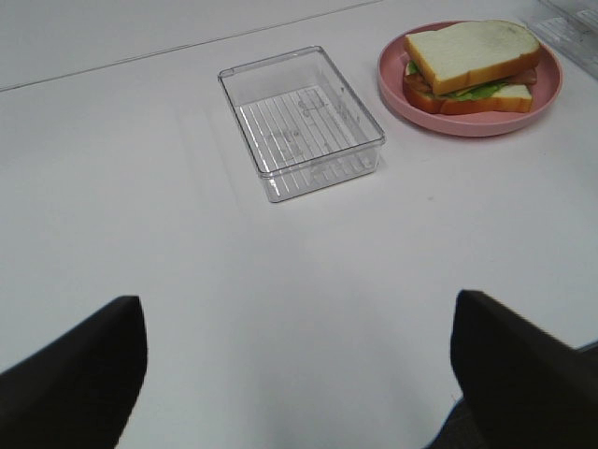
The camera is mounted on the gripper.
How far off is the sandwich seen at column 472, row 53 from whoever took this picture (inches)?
That's 20.5 in.
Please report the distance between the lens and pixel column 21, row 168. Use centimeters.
53.3 cm, roughly.
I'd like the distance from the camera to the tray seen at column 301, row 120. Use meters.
Somewhere near 0.556 m.
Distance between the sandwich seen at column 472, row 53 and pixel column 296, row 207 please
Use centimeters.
They're about 26.7 cm apart.
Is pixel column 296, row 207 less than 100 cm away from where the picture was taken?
Yes.
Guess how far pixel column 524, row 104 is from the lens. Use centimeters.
Close to 51.8 cm.
